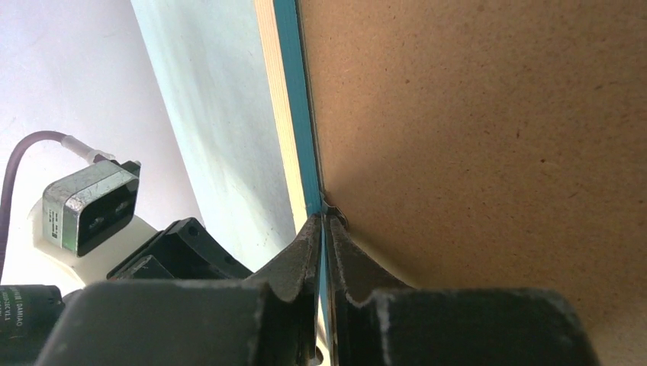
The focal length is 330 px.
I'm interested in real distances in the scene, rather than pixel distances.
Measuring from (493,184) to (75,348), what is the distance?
8.0 cm

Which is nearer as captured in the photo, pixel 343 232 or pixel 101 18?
pixel 343 232

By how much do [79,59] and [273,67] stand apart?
0.54 meters

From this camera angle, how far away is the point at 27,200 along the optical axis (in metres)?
0.55

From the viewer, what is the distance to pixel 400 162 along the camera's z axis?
0.10 metres

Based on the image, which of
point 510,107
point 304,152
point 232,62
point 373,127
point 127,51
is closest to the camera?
point 510,107

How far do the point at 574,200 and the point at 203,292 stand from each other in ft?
0.23

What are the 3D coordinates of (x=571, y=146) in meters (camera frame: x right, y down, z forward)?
(0.046, -0.007, 0.061)

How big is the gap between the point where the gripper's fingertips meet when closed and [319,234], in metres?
0.03

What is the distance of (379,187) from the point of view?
4.53 inches

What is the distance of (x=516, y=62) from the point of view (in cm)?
6.3

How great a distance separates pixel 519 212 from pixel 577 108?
2.6 cm

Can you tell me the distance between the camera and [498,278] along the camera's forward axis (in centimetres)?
8.6

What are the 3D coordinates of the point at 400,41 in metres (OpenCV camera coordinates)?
(0.019, -0.036, 0.084)

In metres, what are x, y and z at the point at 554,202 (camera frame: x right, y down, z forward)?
(0.047, 0.004, 0.067)

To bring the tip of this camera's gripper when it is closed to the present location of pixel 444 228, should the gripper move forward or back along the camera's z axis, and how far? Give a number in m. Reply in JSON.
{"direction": "back", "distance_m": 0.053}

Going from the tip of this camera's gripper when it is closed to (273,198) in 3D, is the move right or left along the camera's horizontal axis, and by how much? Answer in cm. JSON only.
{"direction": "left", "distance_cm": 3.7}

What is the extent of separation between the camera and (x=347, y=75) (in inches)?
4.17

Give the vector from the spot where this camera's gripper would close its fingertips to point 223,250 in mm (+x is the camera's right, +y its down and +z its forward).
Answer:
(-70, 30, 79)

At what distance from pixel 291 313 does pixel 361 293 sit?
0.03m

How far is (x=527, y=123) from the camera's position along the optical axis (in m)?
0.07

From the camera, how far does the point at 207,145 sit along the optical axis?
1.205ft

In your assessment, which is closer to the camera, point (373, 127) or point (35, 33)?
point (373, 127)

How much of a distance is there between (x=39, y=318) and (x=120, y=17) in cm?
47.5

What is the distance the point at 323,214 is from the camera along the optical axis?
148 mm

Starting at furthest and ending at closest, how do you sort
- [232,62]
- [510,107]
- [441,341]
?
[232,62]
[510,107]
[441,341]

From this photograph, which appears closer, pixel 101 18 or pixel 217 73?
pixel 217 73
